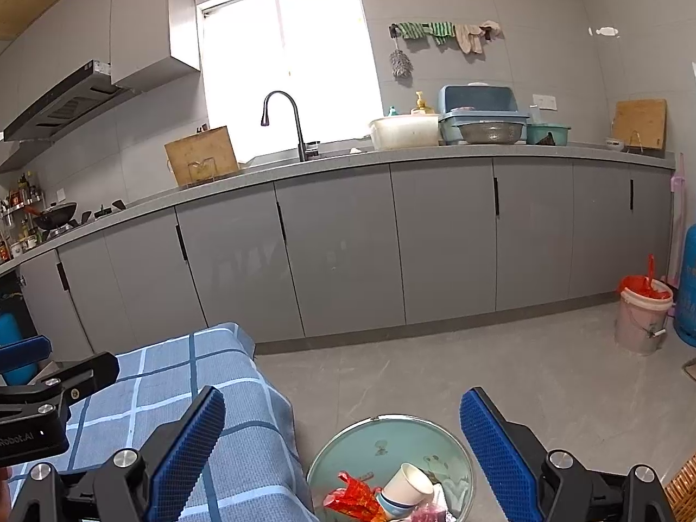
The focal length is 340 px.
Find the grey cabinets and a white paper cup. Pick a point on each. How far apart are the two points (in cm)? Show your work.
Grey cabinets: at (340, 250), depth ≈ 126.3 cm
White paper cup: at (407, 486), depth ≈ 44.5 cm
Gap across the image ≈ 48.5 cm
Depth gap = 126.3 - 44.5 = 81.8 cm
Distance = sqrt(gap across the image^2 + depth gap^2) = sqrt(48.5^2 + 81.8^2) = 95.1 cm
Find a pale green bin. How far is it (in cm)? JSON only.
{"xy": [383, 437], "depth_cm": 48.0}
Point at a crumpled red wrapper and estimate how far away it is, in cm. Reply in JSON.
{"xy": [353, 496], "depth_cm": 41.4}
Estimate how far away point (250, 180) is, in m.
1.151
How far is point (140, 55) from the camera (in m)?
1.075
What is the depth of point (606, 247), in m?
1.214
